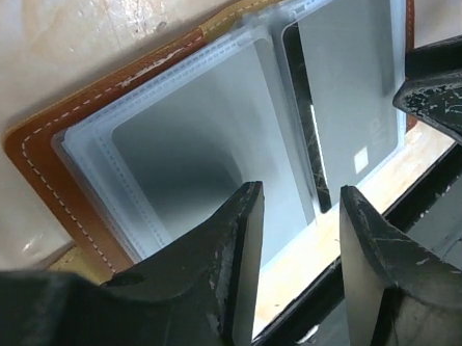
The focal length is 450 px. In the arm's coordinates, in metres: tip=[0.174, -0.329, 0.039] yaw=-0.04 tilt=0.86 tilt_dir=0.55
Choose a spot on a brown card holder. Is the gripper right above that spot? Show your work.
Brown card holder: pixel (29, 149)
Where the gripper would land: (266, 179)
Error right in the image: about -0.068 m
Error up in the image: about 0.032 m
Image right, in the arm's axes = (cos(yaw), sin(yaw)) = (cos(-0.04), sin(-0.04)) = (0.999, -0.040)
Image up, in the arm's axes = (-sin(yaw), cos(yaw)) = (0.040, 0.999)
Move = error right * image right + error up * image up = -0.068 * (0.999, -0.040) + 0.032 * (0.040, 0.999) = (-0.067, 0.035) m
Target = tip + move = (0.174, -0.329) + (-0.067, 0.035) = (0.107, -0.294) m
Length of the move = sqrt((-0.067)^2 + 0.035^2) = 0.076 m
Lined up (within 0.02 m)? 0.076 >= 0.02, so no
